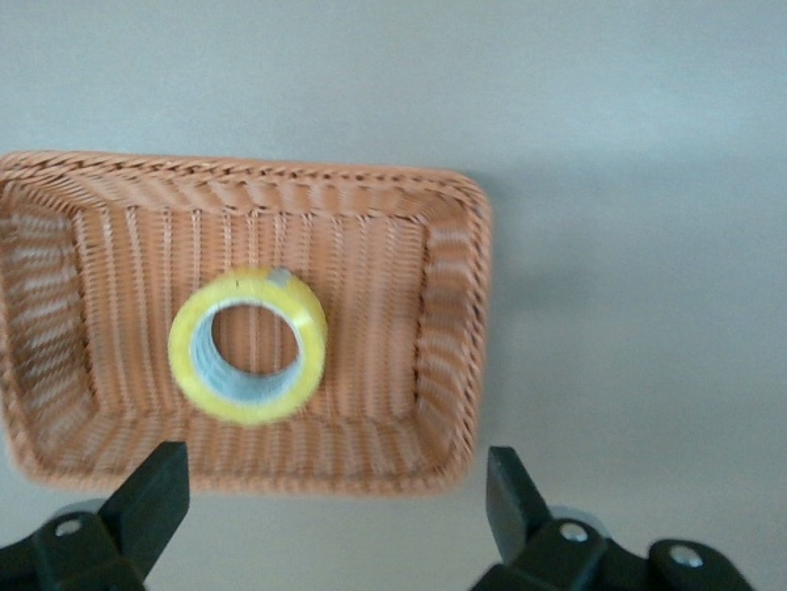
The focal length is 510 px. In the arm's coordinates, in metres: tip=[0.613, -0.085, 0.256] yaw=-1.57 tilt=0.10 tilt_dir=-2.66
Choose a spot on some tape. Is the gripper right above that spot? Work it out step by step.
Tape: at (245, 409)
Going straight down, the gripper lands at: (344, 304)
Error right in the picture: about -0.074 m
Error up in the picture: about -0.066 m
Picture right, in the arm's axes = (cos(yaw), sin(yaw)) = (cos(-1.57), sin(-1.57)) = (0.001, -1.000)
Picture up, in the arm's axes = (-sin(yaw), cos(yaw)) = (1.000, 0.001)
Move = error right * picture right + error up * picture up = -0.074 * (0.001, -1.000) + (-0.066) * (1.000, 0.001) = (-0.066, 0.074) m
Goal = tip + move = (0.613, -0.085) + (-0.066, 0.074) = (0.547, -0.011) m
Length of the move = sqrt((-0.066)^2 + 0.074^2) = 0.099 m
Lined up (within 0.02 m)? 0.099 >= 0.02, so no
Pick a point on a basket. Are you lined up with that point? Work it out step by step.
Basket: at (454, 288)
Going straight down, the gripper lands at: (344, 304)
Error right in the picture: about 0.082 m
Error up in the picture: about 0.018 m
Picture right, in the arm's axes = (cos(yaw), sin(yaw)) = (cos(-1.57), sin(-1.57)) = (0.001, -1.000)
Picture up, in the arm's axes = (-sin(yaw), cos(yaw)) = (1.000, 0.001)
Move = error right * picture right + error up * picture up = 0.082 * (0.001, -1.000) + 0.018 * (1.000, 0.001) = (0.018, -0.082) m
Goal = tip + move = (0.613, -0.085) + (0.018, -0.082) = (0.631, -0.167) m
Length of the move = sqrt(0.018^2 + (-0.082)^2) = 0.084 m
Lined up (within 0.02 m)? 0.084 >= 0.02, so no
